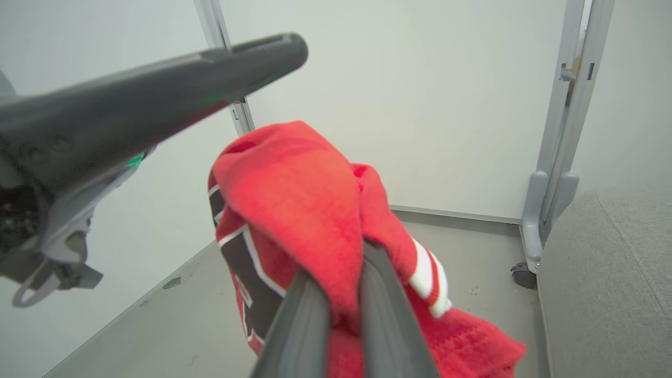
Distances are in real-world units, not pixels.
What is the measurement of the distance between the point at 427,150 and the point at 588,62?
0.407 m

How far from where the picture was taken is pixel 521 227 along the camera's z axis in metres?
0.754

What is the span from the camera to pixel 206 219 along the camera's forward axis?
86.7 cm

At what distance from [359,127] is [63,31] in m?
0.751

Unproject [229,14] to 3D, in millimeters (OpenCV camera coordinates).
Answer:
(-356, -585, 853)

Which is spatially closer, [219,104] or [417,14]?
[219,104]

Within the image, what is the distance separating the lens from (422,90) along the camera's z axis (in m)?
0.714

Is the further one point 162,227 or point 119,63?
point 162,227

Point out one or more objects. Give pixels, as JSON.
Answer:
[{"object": "red cloth", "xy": [294, 194]}]

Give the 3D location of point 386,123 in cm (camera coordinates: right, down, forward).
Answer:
(16.1, -20.2, 80.2)

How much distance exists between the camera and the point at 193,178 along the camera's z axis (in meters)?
0.814

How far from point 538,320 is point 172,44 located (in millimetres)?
1160

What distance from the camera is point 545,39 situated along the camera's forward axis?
554 mm

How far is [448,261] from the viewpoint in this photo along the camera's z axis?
0.757 meters

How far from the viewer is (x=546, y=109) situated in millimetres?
612

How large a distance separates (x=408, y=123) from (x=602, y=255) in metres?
0.546

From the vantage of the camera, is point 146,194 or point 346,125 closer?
point 146,194

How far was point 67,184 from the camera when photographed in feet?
0.239
